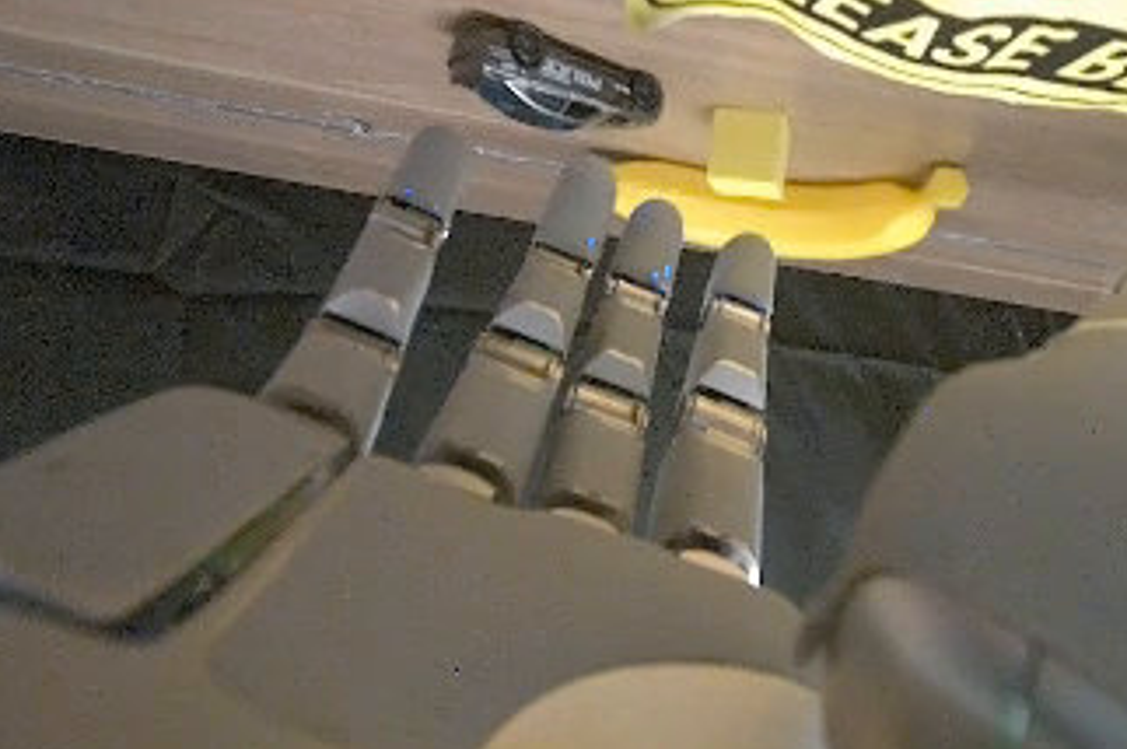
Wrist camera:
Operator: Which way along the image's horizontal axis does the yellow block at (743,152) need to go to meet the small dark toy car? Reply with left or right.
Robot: Left
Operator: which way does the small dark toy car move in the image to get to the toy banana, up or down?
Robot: Down
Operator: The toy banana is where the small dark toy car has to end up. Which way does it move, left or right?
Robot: Right
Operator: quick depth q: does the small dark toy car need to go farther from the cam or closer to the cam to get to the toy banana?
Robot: Farther
